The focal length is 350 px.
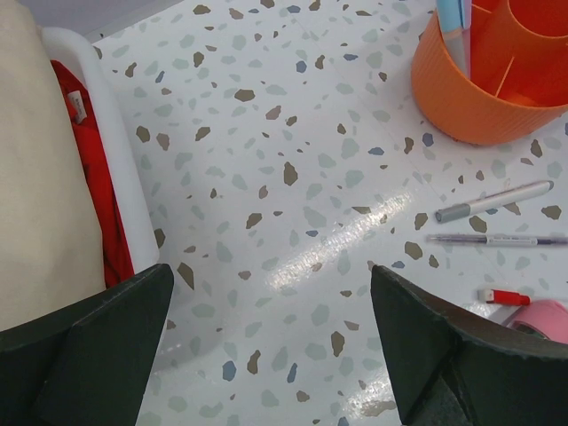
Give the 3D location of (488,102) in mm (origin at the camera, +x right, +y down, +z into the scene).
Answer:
(164, -93, 282)

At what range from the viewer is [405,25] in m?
0.399

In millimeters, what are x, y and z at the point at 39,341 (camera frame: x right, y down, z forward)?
(-52, 26, 71)

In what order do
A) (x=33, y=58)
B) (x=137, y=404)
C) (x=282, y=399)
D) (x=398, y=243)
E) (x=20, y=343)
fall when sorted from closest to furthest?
(x=20, y=343), (x=137, y=404), (x=33, y=58), (x=282, y=399), (x=398, y=243)

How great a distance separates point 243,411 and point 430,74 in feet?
1.094

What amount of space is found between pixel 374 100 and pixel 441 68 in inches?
3.39

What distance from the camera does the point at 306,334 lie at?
302 mm

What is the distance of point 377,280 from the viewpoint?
0.452 feet

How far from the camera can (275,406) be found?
285mm

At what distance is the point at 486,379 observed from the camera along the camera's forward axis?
6.3 centimetres

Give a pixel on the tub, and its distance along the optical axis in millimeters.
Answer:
[497,80], 320 millimeters

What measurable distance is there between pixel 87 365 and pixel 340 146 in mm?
306

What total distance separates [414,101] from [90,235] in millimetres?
331

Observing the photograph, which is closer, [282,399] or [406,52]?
[282,399]

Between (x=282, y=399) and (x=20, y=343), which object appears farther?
(x=282, y=399)

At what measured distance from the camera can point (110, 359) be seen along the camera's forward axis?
0.316 ft

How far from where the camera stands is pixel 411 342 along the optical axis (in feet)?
0.333

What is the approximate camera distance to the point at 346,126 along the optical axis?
36.0cm
